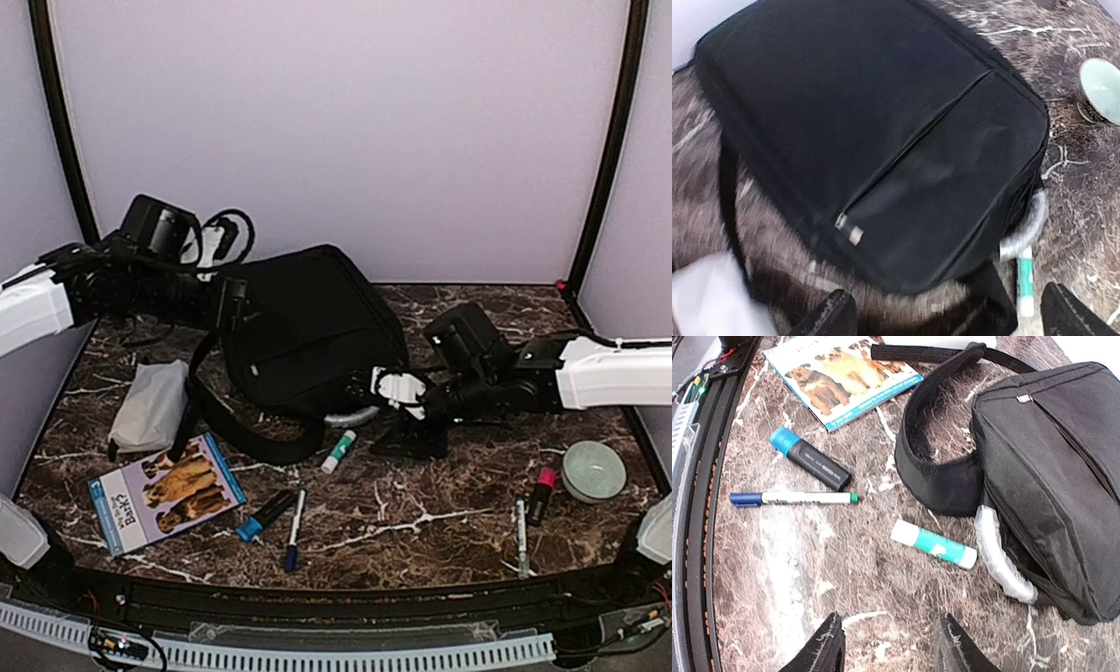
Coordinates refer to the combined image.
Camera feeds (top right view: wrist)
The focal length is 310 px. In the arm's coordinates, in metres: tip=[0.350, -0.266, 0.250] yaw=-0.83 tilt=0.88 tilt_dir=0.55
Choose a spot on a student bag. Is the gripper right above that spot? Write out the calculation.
Student bag: at (870, 106)
Where the gripper would land: (903, 287)
Offset right in the image ≈ -0.042 m
Offset up in the image ≈ 0.179 m
Image right, in the arm's axes = (cos(yaw), sin(yaw)) = (cos(-0.83), sin(-0.83)) = (0.675, -0.738)
Image up, in the arm's axes = (-sin(yaw), cos(yaw)) = (0.738, 0.675)
Move = offset right × image right + offset up × image up = -0.042 × (0.675, -0.738) + 0.179 × (0.738, 0.675) = (0.104, 0.152) m
New position = tip + move = (0.350, -0.266) + (0.104, 0.152) = (0.454, -0.114) m
Distance to move = √(0.104² + 0.152²) = 0.184 m
Lined up (within 0.02 m)? 0.184 ≥ 0.02, so no
